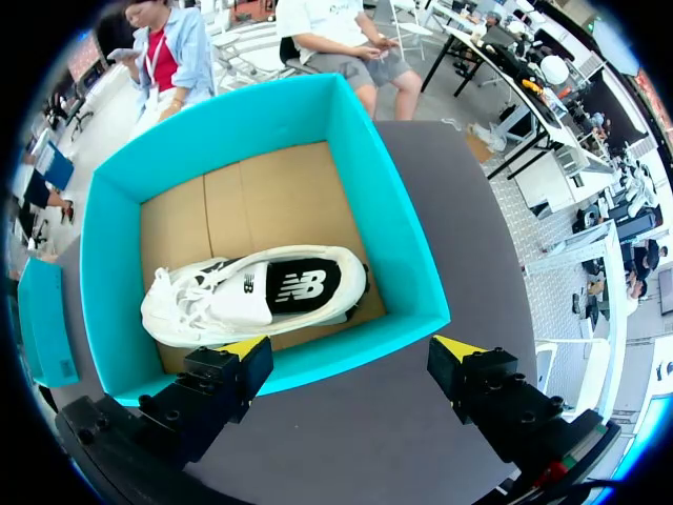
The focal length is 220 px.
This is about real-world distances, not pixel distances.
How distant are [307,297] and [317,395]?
0.143 meters

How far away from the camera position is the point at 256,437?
0.734ft

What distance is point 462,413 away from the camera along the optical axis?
6.3cm

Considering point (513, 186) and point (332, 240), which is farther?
point (513, 186)

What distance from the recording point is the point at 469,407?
0.194ft

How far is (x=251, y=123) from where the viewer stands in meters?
0.230

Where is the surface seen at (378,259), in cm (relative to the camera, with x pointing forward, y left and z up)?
(27.1, -3.2, -0.1)

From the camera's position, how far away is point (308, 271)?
24.1 centimetres

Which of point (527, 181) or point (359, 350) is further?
point (527, 181)

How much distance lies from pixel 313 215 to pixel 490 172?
1.803 meters

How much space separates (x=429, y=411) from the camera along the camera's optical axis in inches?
10.87

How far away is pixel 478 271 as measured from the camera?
1.124 ft

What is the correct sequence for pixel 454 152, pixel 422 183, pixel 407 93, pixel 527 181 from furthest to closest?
pixel 527 181 > pixel 407 93 > pixel 454 152 > pixel 422 183

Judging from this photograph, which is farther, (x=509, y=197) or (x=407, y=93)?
(x=509, y=197)

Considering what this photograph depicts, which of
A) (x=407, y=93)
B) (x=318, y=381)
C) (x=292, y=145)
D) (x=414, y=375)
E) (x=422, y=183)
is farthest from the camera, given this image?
(x=407, y=93)

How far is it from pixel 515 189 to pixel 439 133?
170.5 centimetres

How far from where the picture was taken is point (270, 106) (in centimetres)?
21.6

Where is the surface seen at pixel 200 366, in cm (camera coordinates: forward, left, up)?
(6.2, 5.7, -4.1)

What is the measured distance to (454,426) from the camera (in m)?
0.276

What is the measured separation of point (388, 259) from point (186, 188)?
325 millimetres

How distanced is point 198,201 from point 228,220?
6.8cm

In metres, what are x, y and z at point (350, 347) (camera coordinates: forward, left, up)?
(0.178, 0.001, -0.076)
